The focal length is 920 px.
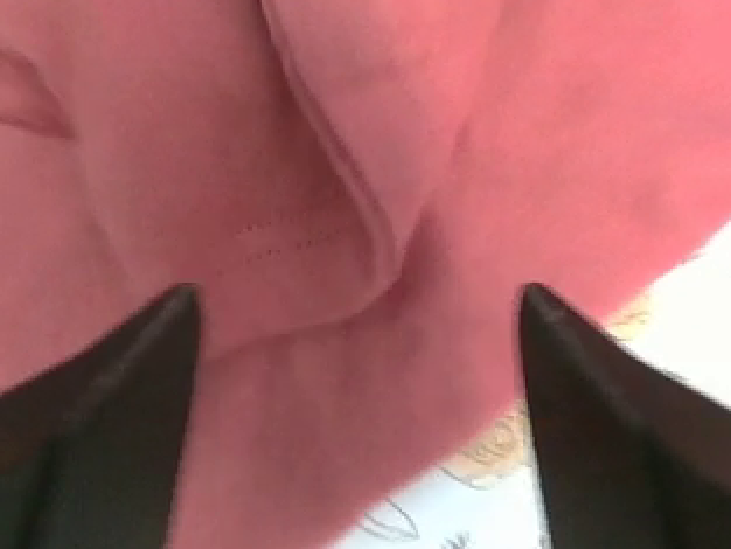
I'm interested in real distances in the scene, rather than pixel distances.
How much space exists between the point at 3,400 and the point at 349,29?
0.383ft

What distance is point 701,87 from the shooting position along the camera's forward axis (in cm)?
20.4

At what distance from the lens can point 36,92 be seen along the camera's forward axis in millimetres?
182

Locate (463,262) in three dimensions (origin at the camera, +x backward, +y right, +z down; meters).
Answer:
(-0.201, 0.021, -0.003)

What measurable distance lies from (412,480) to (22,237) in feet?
0.321

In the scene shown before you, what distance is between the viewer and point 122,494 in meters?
0.105

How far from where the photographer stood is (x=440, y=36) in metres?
0.192

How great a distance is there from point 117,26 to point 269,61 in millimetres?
31

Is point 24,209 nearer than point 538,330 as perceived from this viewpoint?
No

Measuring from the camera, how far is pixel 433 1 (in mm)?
191

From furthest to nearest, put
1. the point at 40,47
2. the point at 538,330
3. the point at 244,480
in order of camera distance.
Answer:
the point at 244,480, the point at 40,47, the point at 538,330

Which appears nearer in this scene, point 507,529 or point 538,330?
point 538,330

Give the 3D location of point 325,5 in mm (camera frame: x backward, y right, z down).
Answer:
(-188, -8, -56)

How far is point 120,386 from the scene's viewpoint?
0.103m

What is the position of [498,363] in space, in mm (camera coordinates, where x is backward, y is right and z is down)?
(-206, 29, 19)

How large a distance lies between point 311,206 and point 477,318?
0.044 m

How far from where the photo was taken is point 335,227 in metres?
0.194

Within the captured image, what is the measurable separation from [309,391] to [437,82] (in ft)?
0.234

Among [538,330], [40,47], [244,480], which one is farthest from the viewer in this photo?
[244,480]

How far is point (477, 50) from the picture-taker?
194mm

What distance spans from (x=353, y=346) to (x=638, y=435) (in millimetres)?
115

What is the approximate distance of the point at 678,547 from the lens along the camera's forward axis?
0.075 m
